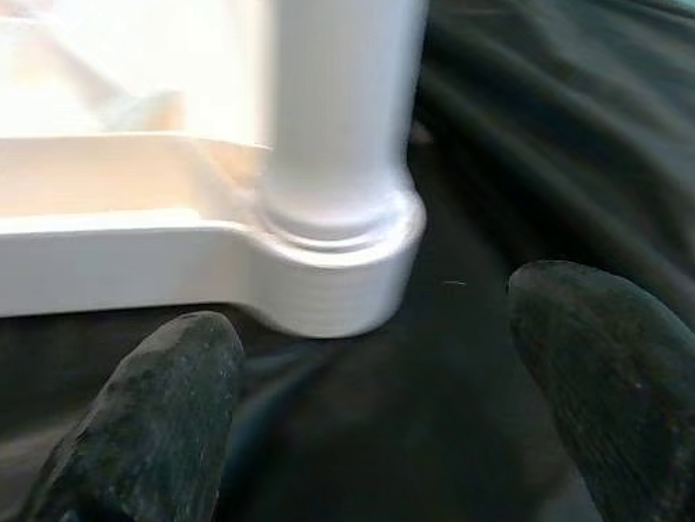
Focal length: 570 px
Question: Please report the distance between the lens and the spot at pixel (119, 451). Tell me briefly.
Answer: Depth: 0.061 metres.

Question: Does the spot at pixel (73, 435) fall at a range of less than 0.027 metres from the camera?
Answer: no

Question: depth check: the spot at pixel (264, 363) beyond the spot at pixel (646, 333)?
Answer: yes

